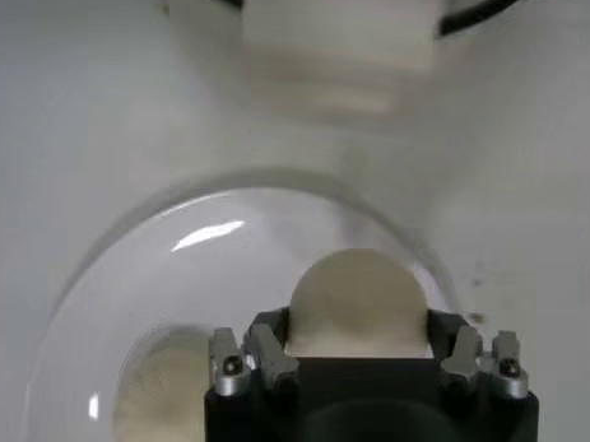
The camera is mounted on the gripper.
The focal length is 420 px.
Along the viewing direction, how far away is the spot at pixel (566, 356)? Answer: 15.2 in
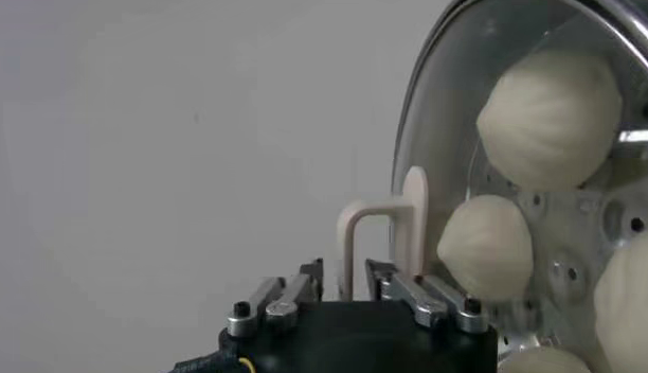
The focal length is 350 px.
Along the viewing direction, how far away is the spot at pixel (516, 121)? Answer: 7.3 in
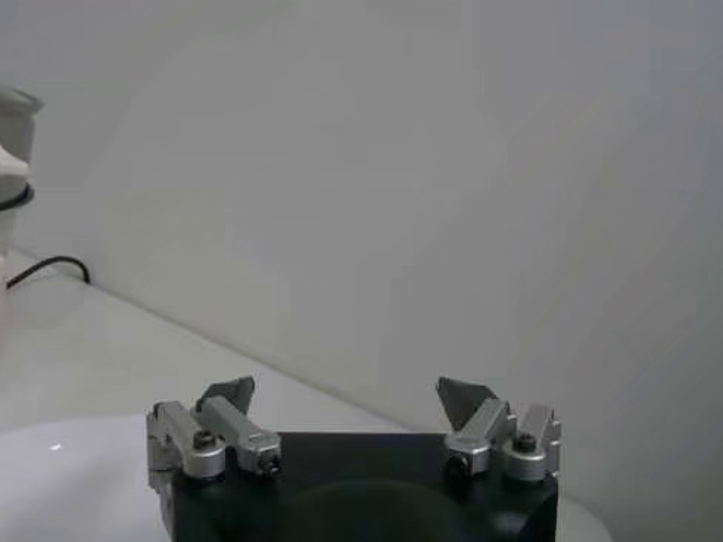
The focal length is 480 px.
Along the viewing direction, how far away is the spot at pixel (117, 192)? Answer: 22.0 in
